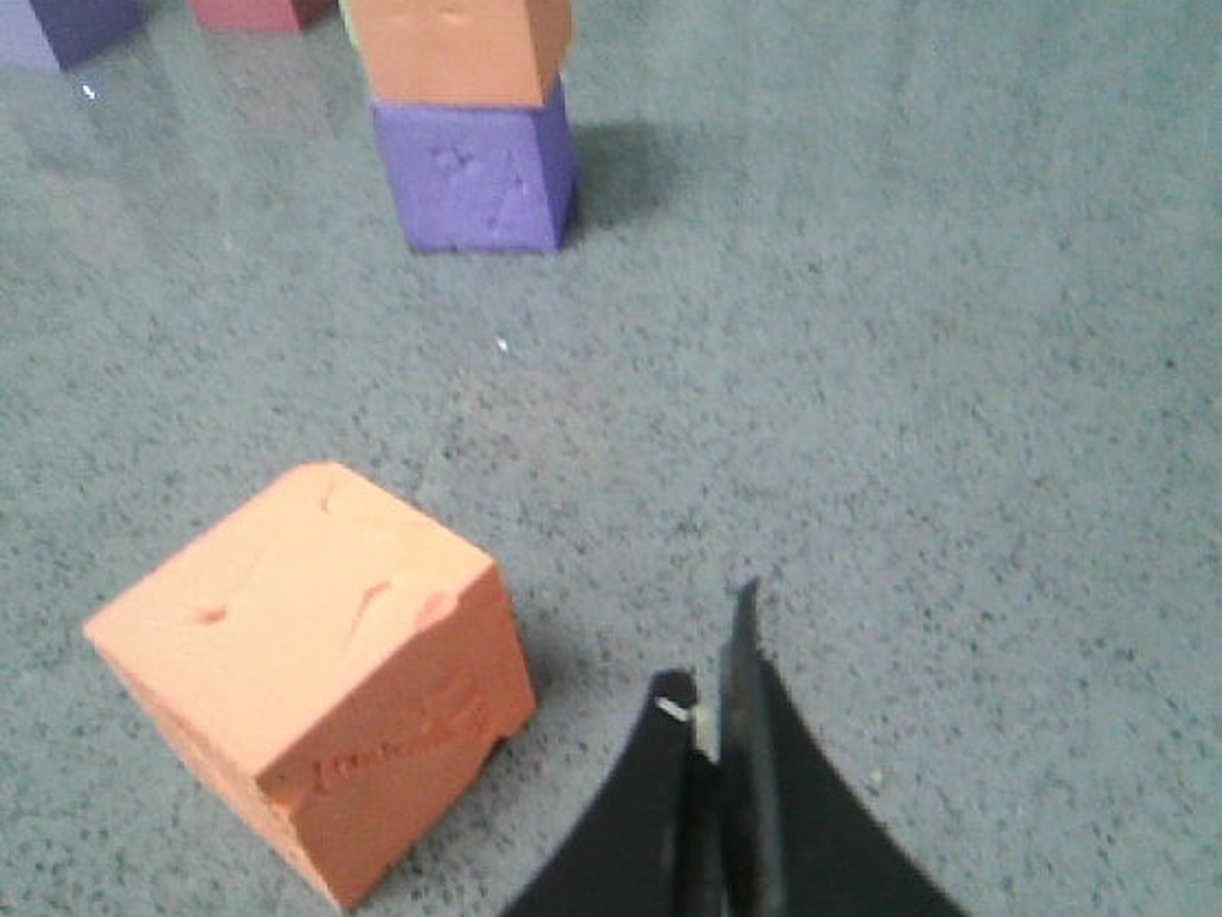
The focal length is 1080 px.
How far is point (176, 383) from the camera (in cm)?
37.5
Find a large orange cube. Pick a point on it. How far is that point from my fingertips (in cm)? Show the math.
Where the fingertips would meet: at (724, 751), depth: about 11.7 cm
Large orange cube: at (319, 665), depth: about 21.7 cm
Ahead = object depth - fingertip depth = 21.7 - 11.7 = 10.0 cm
Right of the fingertips: about -7.8 cm
Down from the fingertips: about 1.0 cm
Total distance = sqrt(ahead^2 + right^2 + down^2) = sqrt(10.0^2 + (-7.8)^2 + 1.0^2) = 12.7 cm
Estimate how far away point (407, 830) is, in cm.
24.7
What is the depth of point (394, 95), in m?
0.379
